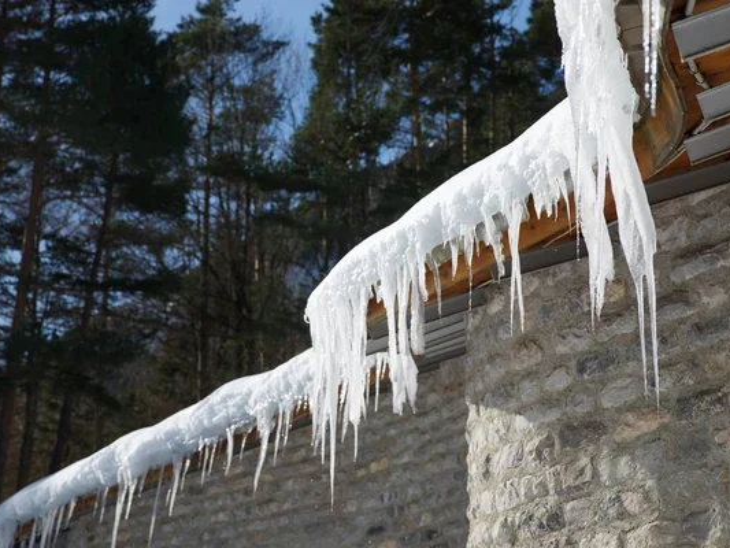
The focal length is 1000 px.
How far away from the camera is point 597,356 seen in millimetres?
2889

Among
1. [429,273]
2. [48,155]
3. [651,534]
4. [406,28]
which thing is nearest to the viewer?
[651,534]

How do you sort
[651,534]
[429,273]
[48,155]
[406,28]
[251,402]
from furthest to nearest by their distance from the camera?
[406,28] > [48,155] > [251,402] > [429,273] > [651,534]

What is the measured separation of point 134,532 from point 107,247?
7.12 m

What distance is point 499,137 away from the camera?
13480mm

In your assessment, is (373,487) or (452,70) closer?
(373,487)

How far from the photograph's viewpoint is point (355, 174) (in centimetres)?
1276

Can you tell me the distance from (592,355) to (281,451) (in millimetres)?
2822

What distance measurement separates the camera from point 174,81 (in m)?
13.2

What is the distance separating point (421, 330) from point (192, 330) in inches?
397

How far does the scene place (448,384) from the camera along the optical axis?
454 centimetres

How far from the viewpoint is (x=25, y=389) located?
421 inches

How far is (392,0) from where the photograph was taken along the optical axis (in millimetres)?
13596

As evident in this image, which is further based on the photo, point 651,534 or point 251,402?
point 251,402

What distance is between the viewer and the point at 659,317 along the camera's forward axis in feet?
9.11

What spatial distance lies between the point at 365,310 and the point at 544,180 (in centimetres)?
89

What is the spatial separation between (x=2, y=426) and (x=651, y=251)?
9.66 metres

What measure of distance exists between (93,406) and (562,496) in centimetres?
1152

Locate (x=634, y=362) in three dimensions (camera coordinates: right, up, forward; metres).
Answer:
(0.76, -0.25, 2.81)

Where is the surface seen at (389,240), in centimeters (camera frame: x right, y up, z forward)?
(8, 10, 307)

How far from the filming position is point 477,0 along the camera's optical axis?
545 inches

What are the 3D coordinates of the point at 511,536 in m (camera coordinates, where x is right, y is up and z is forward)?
(0.44, -0.80, 3.04)

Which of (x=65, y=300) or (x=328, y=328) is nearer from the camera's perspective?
(x=328, y=328)
